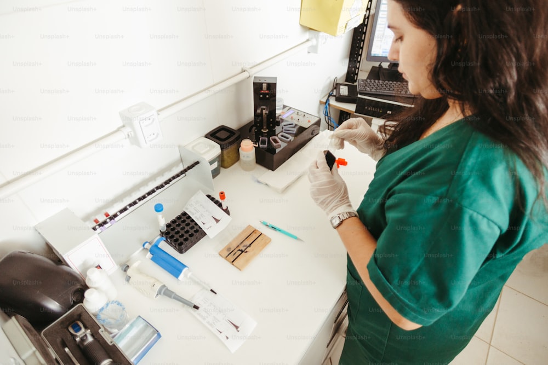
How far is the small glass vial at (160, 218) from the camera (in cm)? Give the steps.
Endpoints: (158, 203), (162, 232)
Actual size ~ 9.4 cm
Apparent size = sqrt((162 - 158)**2 + (232 - 203)**2) = 29 px
Focal length ~ 300 px
Depth = focal length * actual size / apparent size = 300 * 9.4 / 29 = 97.2 cm
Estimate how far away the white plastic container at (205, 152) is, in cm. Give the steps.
Endpoints: (191, 141), (219, 173)
Actual size ~ 16.3 cm
Apparent size = sqrt((219 - 191)**2 + (173 - 141)**2) = 43 px
Depth = focal length * actual size / apparent size = 300 * 16.3 / 43 = 113.7 cm
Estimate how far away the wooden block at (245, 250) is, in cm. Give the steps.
Endpoints: (229, 262), (260, 231)
Actual size ~ 14.5 cm
Apparent size = sqrt((260 - 229)**2 + (262 - 231)**2) = 44 px
Depth = focal length * actual size / apparent size = 300 * 14.5 / 44 = 98.9 cm
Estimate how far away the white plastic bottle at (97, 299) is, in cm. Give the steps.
Endpoints: (85, 290), (102, 307)
Actual size ~ 5.8 cm
Apparent size = sqrt((102 - 85)**2 + (307 - 290)**2) = 24 px
Depth = focal length * actual size / apparent size = 300 * 5.8 / 24 = 72.5 cm
